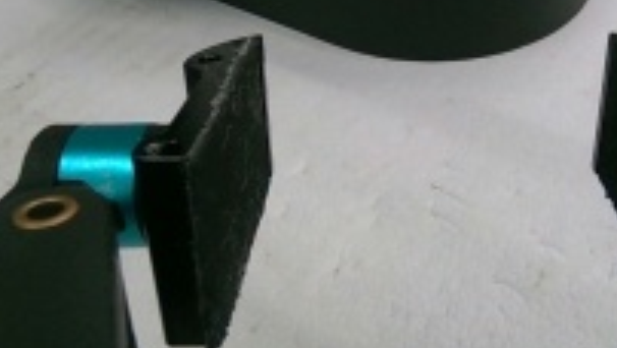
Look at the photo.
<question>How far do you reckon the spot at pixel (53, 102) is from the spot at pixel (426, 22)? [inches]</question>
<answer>5.7</answer>
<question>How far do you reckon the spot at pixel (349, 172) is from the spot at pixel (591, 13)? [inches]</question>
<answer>5.3</answer>
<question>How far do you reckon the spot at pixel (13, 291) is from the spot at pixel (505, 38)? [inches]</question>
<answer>8.6</answer>
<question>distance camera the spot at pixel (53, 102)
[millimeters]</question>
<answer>263</answer>
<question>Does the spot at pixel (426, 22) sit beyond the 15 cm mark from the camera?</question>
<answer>Yep</answer>
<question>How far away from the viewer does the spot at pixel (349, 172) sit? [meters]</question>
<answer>0.219</answer>
